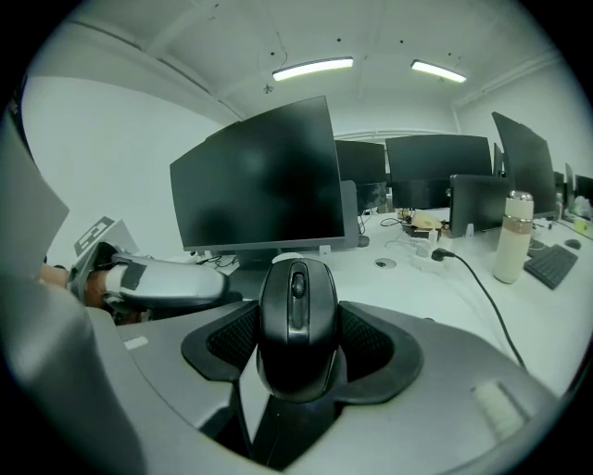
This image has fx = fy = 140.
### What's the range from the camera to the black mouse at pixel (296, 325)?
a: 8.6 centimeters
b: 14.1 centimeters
a

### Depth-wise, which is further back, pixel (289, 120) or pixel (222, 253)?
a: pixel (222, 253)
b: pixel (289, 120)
a

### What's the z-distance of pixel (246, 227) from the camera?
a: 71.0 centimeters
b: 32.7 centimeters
b

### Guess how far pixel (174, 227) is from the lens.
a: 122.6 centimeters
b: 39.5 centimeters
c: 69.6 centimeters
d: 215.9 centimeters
a

